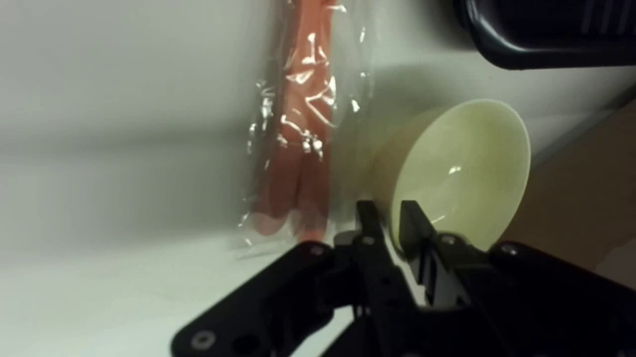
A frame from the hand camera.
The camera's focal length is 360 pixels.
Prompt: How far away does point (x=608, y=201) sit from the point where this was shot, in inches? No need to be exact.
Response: 7 inches

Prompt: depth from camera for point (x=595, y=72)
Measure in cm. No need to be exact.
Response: 23 centimetres

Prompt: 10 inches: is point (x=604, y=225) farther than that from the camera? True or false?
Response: false

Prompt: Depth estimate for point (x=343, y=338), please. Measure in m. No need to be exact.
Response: 0.09 metres

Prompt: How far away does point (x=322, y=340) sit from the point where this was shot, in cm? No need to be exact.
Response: 20 centimetres

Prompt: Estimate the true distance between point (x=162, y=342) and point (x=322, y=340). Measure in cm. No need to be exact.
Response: 8 centimetres

